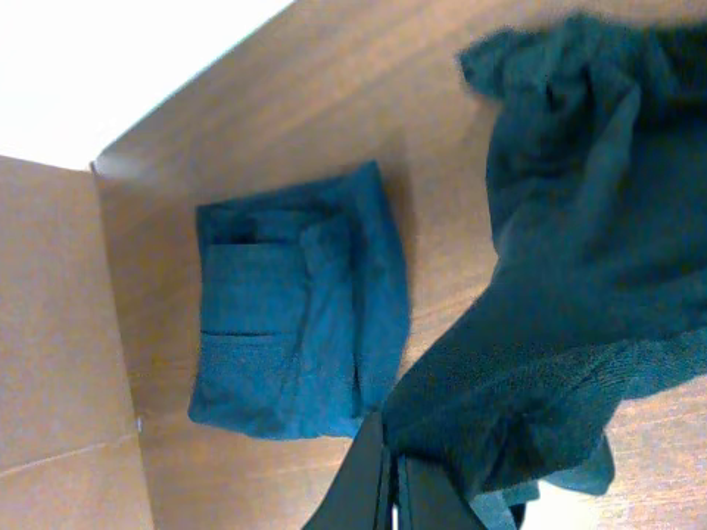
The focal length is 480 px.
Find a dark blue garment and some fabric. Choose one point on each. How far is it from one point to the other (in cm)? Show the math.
Dark blue garment: at (305, 295), depth: about 48.2 cm
Fabric: at (679, 156), depth: about 31.1 cm
Offset in the image plane: about 29.6 cm
Depth offset = 48.2 - 31.1 = 17.1 cm
Distance = sqrt(offset in the image plane^2 + depth offset^2) = sqrt(29.6^2 + 17.1^2) = 34.2 cm
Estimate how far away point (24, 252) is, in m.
0.625
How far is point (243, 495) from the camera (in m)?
0.569
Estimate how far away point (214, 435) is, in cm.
59.6
